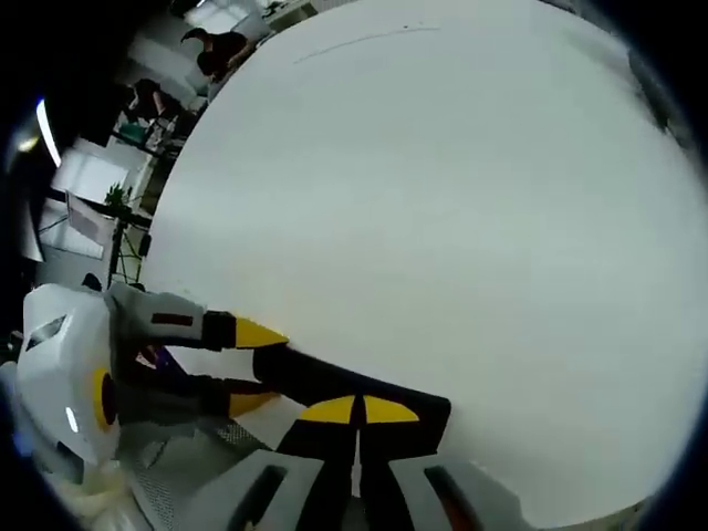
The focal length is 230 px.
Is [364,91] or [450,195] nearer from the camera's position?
[450,195]

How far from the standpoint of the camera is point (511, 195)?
0.394ft

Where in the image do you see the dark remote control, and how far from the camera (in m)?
(321, 381), 0.148 m

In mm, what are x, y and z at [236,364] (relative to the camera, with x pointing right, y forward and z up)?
(-119, 201, -80)

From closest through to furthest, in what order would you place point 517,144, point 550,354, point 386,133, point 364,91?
point 550,354, point 517,144, point 386,133, point 364,91

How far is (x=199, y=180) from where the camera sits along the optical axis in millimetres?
323

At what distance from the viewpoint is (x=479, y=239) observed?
127mm

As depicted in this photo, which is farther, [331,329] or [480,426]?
[331,329]

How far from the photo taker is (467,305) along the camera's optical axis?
12.5cm

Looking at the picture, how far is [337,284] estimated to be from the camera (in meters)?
0.165

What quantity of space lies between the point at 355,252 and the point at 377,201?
41 mm

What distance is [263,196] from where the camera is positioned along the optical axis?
0.219m

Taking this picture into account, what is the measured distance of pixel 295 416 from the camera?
0.163 m

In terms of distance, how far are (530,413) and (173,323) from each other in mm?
221

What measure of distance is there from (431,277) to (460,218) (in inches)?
1.68

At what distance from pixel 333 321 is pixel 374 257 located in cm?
5.2

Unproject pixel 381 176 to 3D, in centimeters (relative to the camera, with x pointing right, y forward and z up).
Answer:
(1.9, 16.3, 8.1)

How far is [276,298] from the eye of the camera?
18.8 centimetres
